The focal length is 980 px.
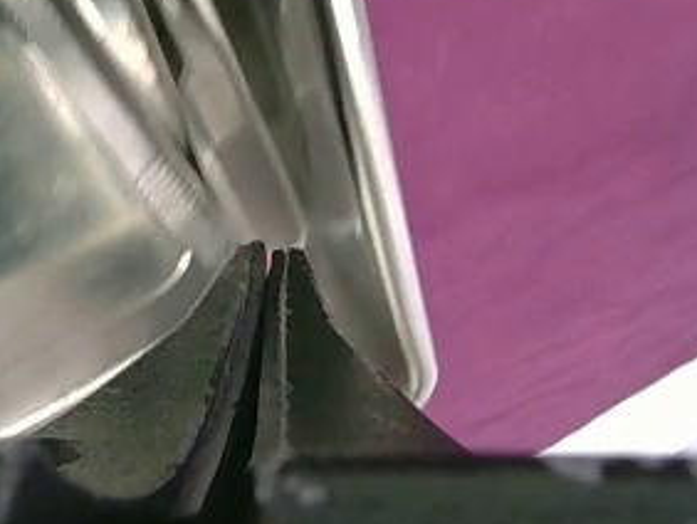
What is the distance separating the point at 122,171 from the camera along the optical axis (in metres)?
0.173

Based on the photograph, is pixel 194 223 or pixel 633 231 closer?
pixel 194 223

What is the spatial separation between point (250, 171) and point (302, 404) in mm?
106

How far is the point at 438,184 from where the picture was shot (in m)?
0.239

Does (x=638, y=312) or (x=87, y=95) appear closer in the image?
(x=87, y=95)

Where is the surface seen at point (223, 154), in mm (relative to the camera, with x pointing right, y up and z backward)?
(-23, 20, -181)

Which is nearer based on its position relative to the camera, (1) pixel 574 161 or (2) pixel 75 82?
(2) pixel 75 82

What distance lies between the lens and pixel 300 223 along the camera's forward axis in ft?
0.674

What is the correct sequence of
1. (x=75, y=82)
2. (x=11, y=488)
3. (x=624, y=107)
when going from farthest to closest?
(x=624, y=107)
(x=75, y=82)
(x=11, y=488)

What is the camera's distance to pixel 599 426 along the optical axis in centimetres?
56.9

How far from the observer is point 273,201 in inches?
7.84

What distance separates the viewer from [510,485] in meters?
0.033

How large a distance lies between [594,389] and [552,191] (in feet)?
0.773

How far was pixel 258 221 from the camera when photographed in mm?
203

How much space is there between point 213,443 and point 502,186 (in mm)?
189

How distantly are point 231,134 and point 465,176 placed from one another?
0.271 feet

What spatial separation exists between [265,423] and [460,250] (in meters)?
0.197

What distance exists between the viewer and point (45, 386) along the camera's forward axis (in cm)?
22.2

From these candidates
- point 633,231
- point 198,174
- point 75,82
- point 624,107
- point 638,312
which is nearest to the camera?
point 75,82

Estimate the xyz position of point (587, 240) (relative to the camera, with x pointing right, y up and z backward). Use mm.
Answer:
(76, 7, -317)

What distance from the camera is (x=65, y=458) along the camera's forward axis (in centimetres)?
7.2

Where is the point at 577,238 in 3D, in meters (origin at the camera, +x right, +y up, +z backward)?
(0.072, 0.008, -0.313)

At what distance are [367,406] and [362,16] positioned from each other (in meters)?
0.103
